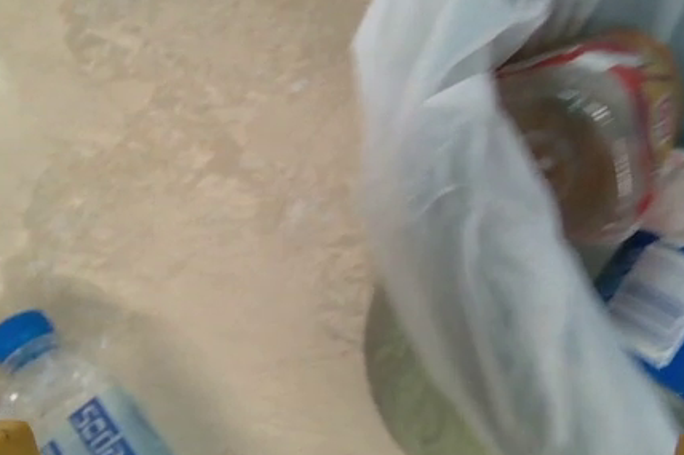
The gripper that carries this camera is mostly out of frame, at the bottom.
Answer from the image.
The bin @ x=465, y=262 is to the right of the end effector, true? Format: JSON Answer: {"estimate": true}
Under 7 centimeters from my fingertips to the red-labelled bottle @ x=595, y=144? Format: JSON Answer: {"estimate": false}
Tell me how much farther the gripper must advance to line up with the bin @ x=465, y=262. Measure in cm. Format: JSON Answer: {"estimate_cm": 4.4}
